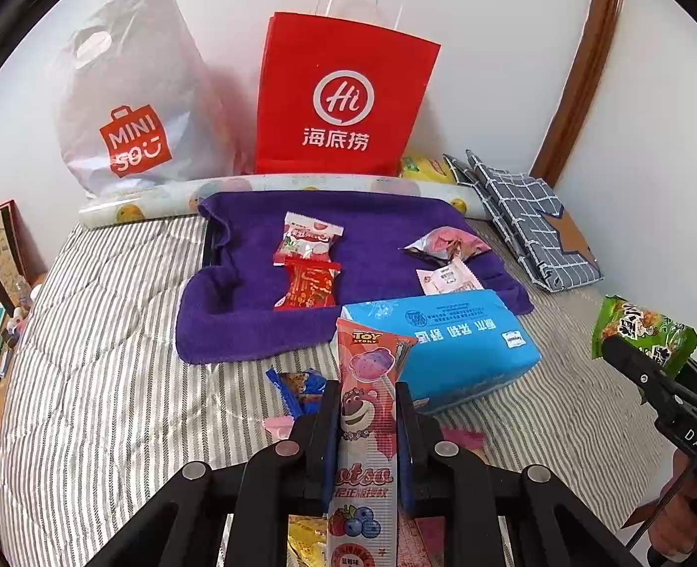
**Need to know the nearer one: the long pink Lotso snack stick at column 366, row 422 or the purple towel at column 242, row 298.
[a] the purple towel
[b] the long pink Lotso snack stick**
b

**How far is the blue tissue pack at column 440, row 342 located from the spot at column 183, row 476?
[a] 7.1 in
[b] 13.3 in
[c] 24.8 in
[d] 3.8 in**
a

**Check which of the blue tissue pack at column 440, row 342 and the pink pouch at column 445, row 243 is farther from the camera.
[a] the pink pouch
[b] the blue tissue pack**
a

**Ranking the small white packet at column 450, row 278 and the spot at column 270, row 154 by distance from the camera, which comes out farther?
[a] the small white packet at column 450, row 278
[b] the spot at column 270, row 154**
b

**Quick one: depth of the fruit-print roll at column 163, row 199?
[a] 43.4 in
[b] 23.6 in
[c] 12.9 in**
c

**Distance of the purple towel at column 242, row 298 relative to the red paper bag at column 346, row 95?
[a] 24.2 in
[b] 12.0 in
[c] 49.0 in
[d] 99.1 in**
b

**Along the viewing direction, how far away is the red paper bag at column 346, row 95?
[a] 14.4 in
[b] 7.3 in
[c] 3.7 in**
a

